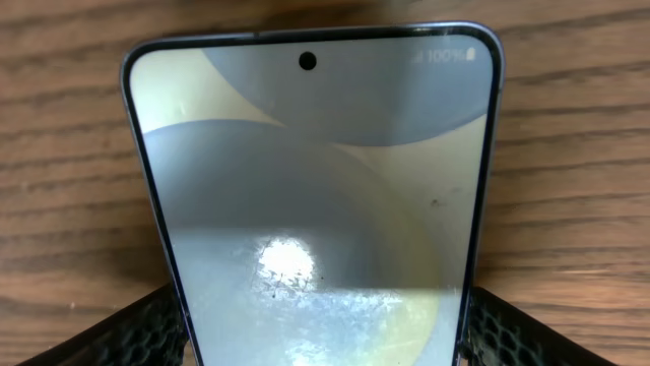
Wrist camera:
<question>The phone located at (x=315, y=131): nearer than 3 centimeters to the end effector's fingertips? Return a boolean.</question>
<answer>false</answer>
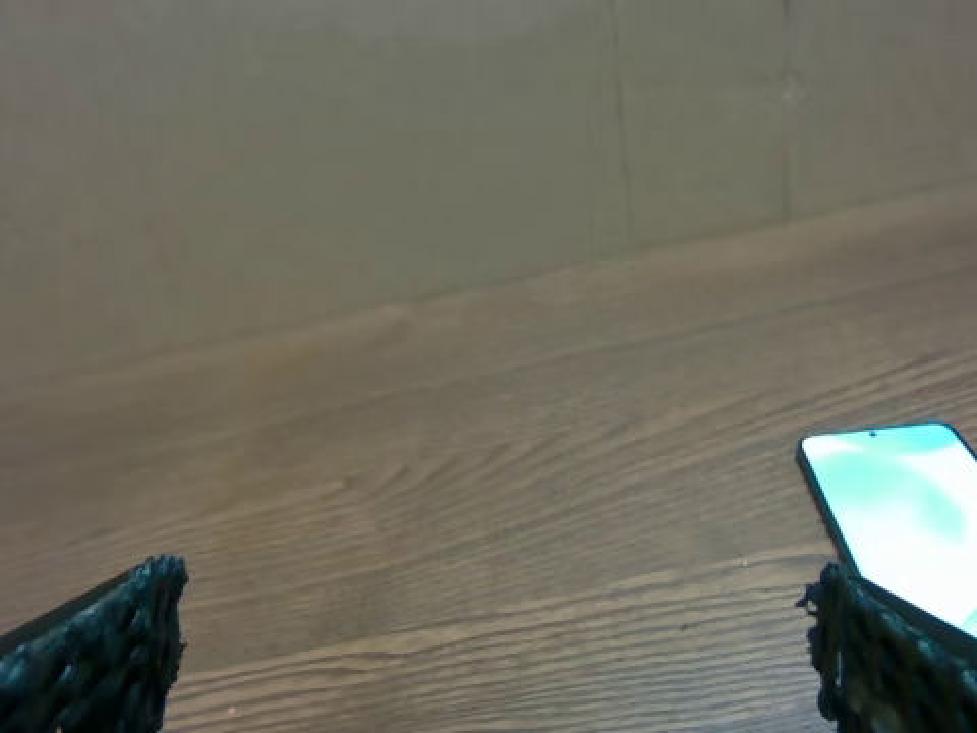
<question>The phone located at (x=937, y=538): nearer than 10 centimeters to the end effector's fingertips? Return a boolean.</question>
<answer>false</answer>
